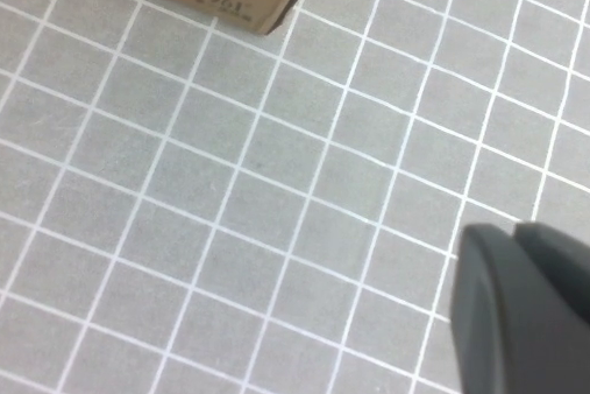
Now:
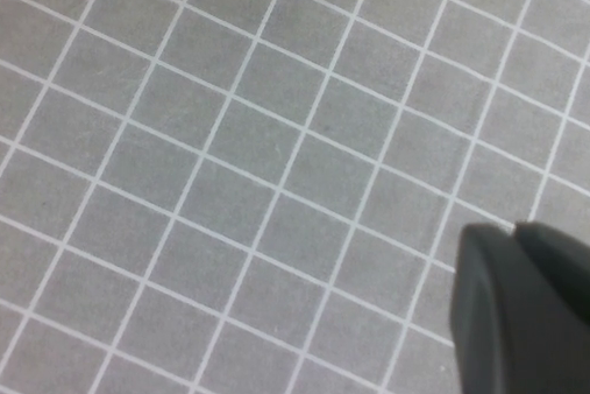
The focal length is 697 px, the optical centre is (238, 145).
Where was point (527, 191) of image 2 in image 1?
[448, 215]
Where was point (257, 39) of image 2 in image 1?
[189, 83]
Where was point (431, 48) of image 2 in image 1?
[352, 85]
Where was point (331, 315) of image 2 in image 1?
[269, 344]
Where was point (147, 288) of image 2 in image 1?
[89, 330]
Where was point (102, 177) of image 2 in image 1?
[43, 224]
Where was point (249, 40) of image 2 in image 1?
[182, 84]
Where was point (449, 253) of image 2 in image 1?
[379, 277]
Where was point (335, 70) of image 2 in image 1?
[264, 110]
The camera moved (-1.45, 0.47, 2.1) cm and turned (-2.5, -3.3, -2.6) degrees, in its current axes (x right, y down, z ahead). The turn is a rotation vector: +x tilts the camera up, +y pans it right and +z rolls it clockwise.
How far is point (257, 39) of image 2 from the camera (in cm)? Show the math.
Match in image 1: (189, 83)
Lens distortion: small
Corrected for the turn = (189, 83) rotated by (2.5, 3.3, 2.6) degrees = (233, 51)
Shift in x = 233 - 257 = -24 px
Pixels from centre = 233 - 238 = -5 px
Depth = (focal length * move right - pixels from centre * move ahead) / shift = (697 * (-1.45) - (-5) * 2.1) / (-24) = (-1010.65 - (-10.5)) / (-24) = -1000.15 / (-24) = 41.7 cm
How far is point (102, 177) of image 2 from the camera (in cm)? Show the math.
Match in image 1: (43, 224)
Lens distortion: small
Corrected for the turn = (43, 224) rotated by (2.5, 3.3, 2.6) degrees = (84, 185)
Shift in x = 84 - 102 = -18 px
Pixels from centre = 84 - 238 = -154 px
Depth = (focal length * move right - pixels from centre * move ahead) / shift = (697 * (-1.45) - (-154) * 2.1) / (-18) = (-1010.65 - (-323.4)) / (-18) = -687.25 / (-18) = 38.2 cm
